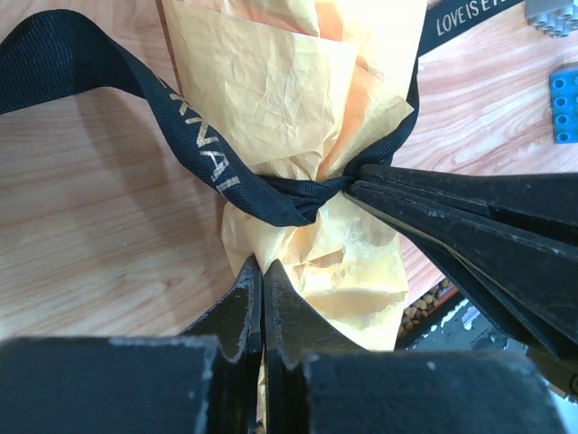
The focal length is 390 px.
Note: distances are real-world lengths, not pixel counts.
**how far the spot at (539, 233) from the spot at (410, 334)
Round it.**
7 inches

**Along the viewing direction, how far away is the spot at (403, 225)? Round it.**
5 inches

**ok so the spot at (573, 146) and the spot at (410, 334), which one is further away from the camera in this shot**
The spot at (573, 146)

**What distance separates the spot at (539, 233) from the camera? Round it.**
4 inches

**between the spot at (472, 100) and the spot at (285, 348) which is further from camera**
The spot at (472, 100)

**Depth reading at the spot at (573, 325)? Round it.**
3 inches

